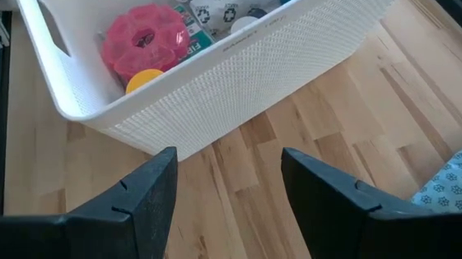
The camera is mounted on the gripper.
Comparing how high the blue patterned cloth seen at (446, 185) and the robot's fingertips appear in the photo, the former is lower.
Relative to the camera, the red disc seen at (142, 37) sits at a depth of 0.388 m.
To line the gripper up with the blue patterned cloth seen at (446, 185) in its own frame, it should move 0.252 m to the right and 0.124 m down.
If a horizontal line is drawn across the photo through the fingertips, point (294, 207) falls below it.
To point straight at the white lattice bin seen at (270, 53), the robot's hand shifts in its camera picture up.
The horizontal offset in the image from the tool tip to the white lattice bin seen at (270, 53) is 0.043 m to the right.
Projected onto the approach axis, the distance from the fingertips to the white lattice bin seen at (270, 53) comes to 0.142 m.
